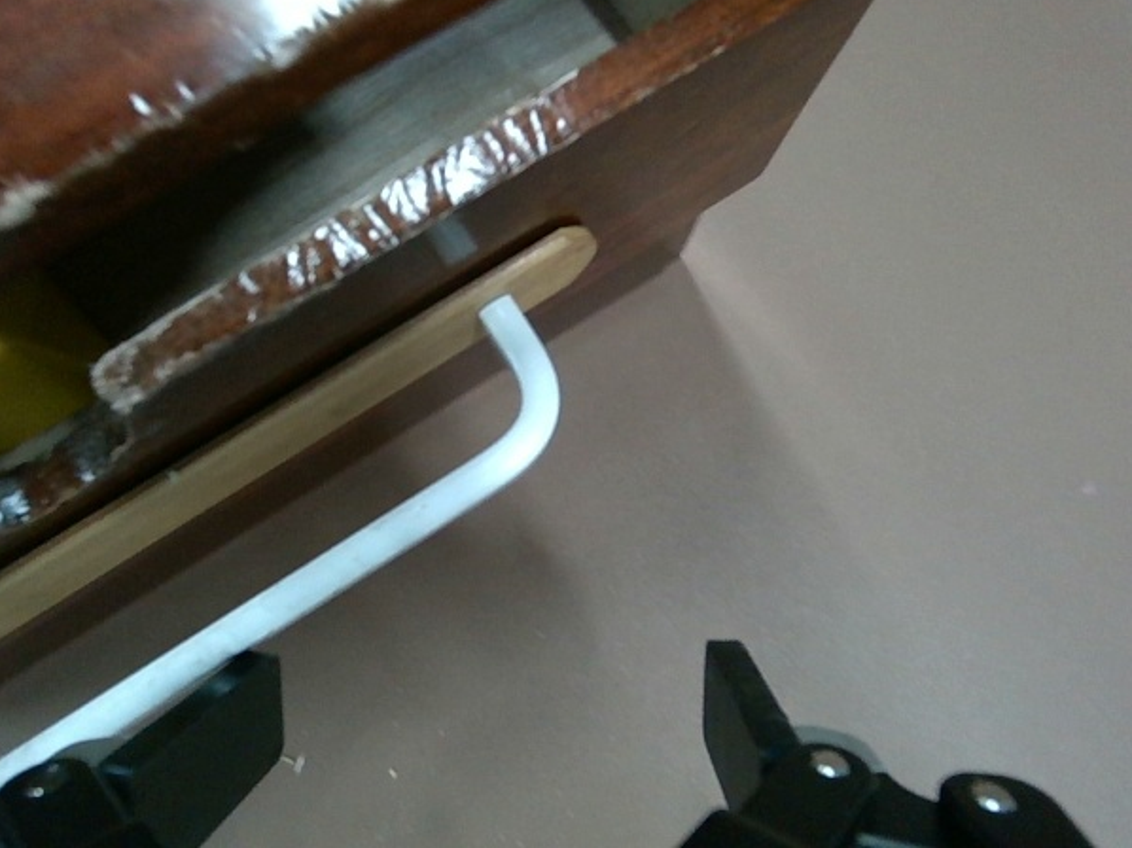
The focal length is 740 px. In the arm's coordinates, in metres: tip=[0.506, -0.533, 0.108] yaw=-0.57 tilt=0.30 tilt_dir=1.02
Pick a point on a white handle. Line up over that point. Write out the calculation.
White handle: at (493, 470)
Where the gripper would land: (511, 629)
Gap right in the image ≈ 0.004 m
Gap up in the image ≈ 0.043 m
Image right, in the arm's axes = (cos(yaw), sin(yaw)) = (cos(-0.57), sin(-0.57)) = (0.842, -0.540)
Image up, in the arm's axes = (-sin(yaw), cos(yaw)) = (0.540, 0.842)
Move = gap right · image right + gap up · image up = 0.004 · (0.842, -0.540) + 0.043 · (0.540, 0.842) = (0.027, 0.034) m
Goal = tip + move = (0.506, -0.533) + (0.027, 0.034) = (0.533, -0.499) m
Length of the move = √(0.027² + 0.034²) = 0.043 m
Lined up before the move (within 0.02 m)? 0.043 ≥ 0.02, so no
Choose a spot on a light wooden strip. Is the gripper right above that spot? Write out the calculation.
Light wooden strip: at (173, 498)
Where the gripper would land: (511, 629)
Gap right in the image ≈ -0.064 m
Gap up in the image ≈ 0.039 m
Image right, in the arm's axes = (cos(yaw), sin(yaw)) = (cos(-0.57), sin(-0.57)) = (0.842, -0.540)
Image up, in the arm's axes = (-sin(yaw), cos(yaw)) = (0.540, 0.842)
Move = gap right · image right + gap up · image up = -0.064 · (0.842, -0.540) + 0.039 · (0.540, 0.842) = (-0.033, 0.067) m
Goal = tip + move = (0.506, -0.533) + (-0.033, 0.067) = (0.473, -0.466) m
Length of the move = √((-0.033)² + 0.067²) = 0.075 m
Lined up (within 0.02 m)? 0.075 ≥ 0.02, so no
